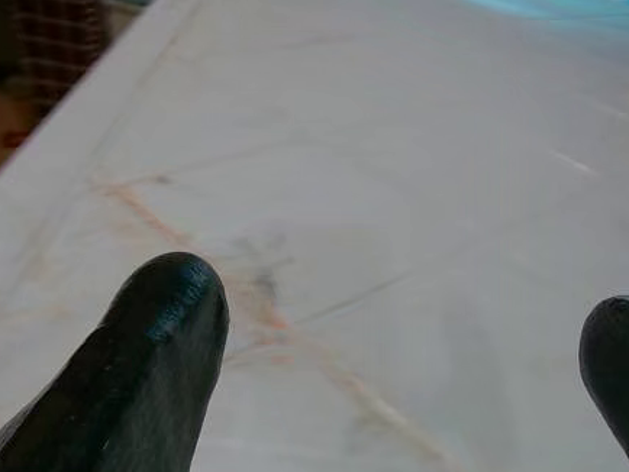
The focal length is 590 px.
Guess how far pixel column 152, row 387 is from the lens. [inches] About 3 in
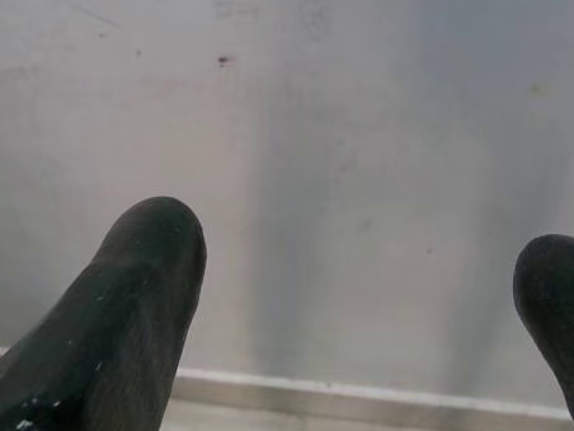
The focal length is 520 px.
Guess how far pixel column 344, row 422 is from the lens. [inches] About 37 in
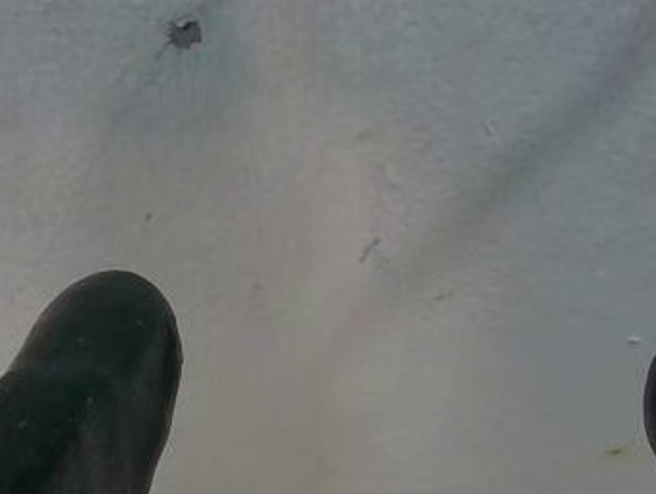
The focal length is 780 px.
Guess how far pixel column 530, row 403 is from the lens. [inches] About 11 in
